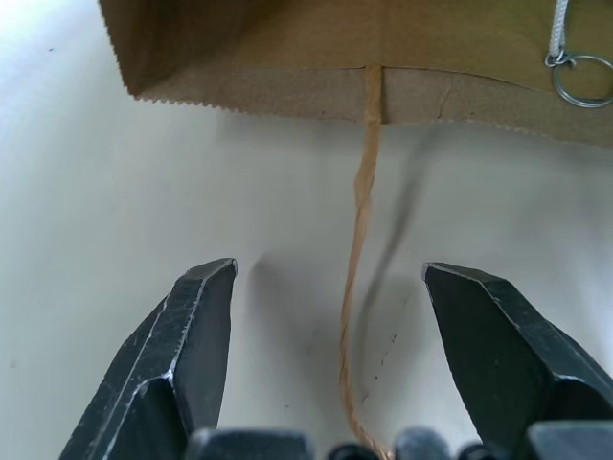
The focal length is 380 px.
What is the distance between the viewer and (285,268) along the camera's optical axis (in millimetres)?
116

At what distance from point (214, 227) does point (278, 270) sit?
2.5 centimetres

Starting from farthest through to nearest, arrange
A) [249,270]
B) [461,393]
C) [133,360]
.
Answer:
[249,270] > [461,393] > [133,360]

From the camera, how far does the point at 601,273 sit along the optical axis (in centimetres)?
11.4

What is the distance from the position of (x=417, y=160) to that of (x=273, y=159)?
4.7cm

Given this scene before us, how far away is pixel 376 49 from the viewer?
0.375ft

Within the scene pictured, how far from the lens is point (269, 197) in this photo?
12.1 cm

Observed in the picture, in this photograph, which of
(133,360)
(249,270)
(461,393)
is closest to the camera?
(133,360)

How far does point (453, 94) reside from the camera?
112mm

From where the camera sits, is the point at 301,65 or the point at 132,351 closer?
the point at 132,351

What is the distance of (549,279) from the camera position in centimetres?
11.4

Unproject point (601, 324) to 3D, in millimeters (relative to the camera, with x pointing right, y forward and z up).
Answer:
(88, 110, -27)

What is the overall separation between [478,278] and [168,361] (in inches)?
2.47

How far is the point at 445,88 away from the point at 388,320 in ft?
0.233

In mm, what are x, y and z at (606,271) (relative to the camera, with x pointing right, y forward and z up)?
(93, 114, -12)

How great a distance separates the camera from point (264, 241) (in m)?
0.118

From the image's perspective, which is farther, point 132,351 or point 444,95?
point 444,95

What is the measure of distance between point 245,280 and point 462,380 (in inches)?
2.54

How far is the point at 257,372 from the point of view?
107mm

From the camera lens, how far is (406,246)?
0.380 feet

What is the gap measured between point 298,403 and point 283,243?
4.6 centimetres

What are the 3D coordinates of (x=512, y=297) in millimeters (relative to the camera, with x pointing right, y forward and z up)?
(41, 72, -13)

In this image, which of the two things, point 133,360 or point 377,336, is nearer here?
point 133,360
